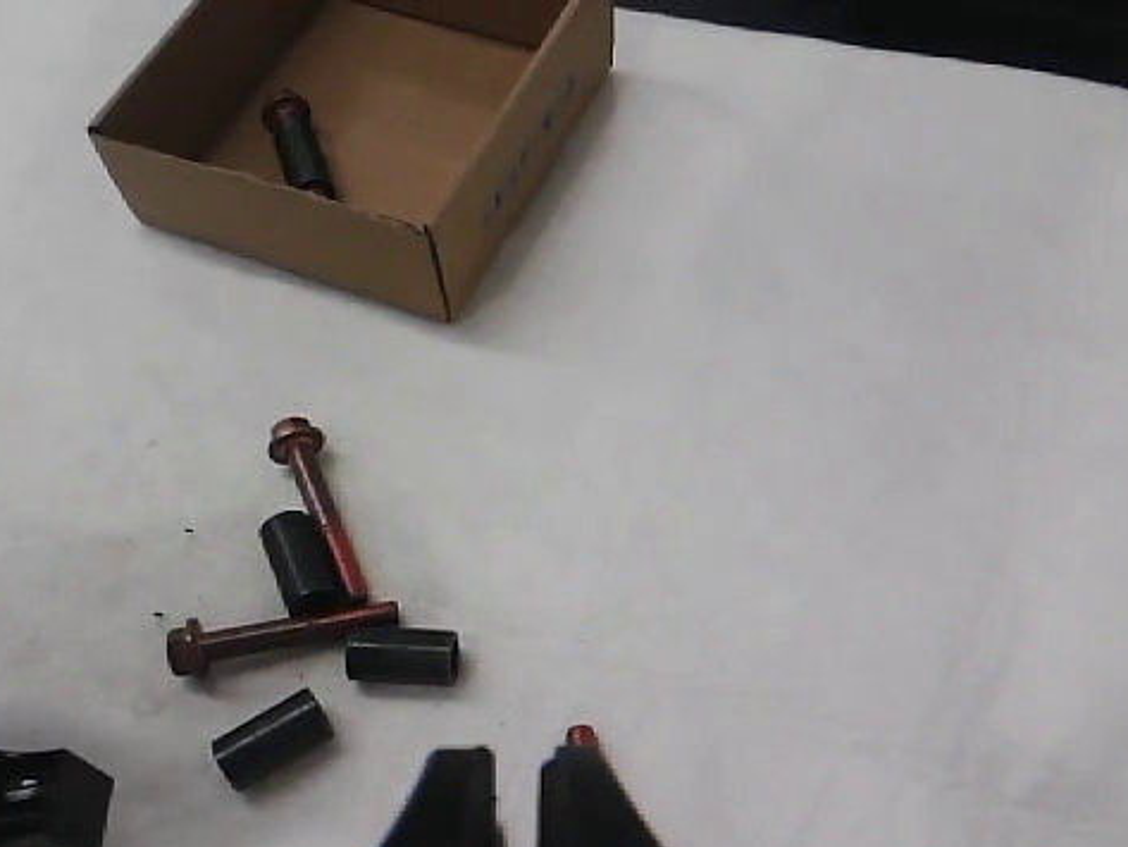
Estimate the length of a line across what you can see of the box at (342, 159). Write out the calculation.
Physical size ≈ 17.9 cm
Opposite edges: (103, 159), (554, 159)
Apparent size = 554 - 103 = 451 px
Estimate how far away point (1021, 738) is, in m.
0.35
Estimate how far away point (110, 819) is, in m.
0.37
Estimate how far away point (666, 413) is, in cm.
42.4
